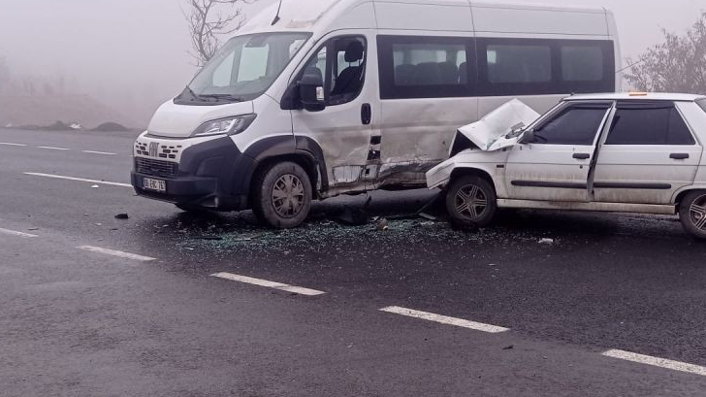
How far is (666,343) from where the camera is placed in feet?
18.4

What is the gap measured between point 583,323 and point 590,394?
4.79 ft

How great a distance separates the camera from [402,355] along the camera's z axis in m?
5.52

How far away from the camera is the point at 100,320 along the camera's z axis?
6.56 m

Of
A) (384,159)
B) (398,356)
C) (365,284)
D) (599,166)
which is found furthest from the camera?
(384,159)

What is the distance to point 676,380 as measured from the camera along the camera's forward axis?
4902mm

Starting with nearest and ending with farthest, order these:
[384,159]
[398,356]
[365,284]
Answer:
[398,356] < [365,284] < [384,159]

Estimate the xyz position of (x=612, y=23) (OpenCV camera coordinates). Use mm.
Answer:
(4040, -2721, 13203)

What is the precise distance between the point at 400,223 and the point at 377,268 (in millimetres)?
2447

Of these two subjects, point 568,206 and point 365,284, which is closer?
point 365,284

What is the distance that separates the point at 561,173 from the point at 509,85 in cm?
288

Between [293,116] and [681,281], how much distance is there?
4.87 metres

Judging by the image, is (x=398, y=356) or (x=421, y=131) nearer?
(x=398, y=356)

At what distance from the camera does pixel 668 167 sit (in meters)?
9.07

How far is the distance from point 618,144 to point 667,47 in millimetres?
33675

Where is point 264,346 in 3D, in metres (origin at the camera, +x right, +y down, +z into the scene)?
(-0.58, 0.96, 5.81)

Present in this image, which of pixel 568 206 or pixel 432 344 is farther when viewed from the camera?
pixel 568 206

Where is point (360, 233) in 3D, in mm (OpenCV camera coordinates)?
(87, 394, 9914)

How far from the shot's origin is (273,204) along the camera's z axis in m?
10.2

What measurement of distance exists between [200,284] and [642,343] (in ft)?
12.4

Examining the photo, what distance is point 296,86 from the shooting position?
10.2 metres

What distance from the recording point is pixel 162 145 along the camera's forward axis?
10272 millimetres

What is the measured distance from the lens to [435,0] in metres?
11.6
